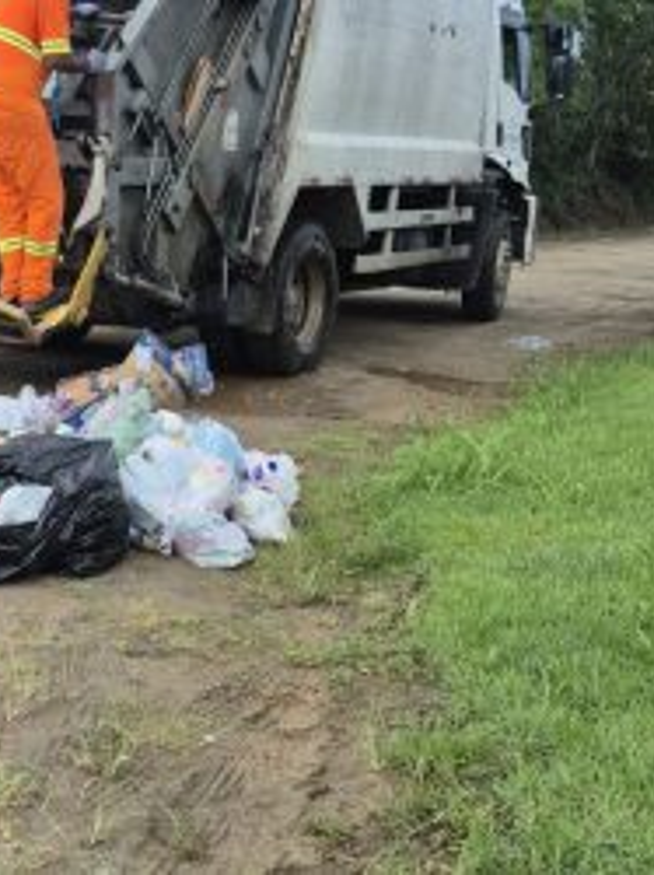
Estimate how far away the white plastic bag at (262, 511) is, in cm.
580.9
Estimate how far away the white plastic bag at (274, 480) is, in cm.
618.8
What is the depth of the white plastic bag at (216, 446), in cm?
608.2
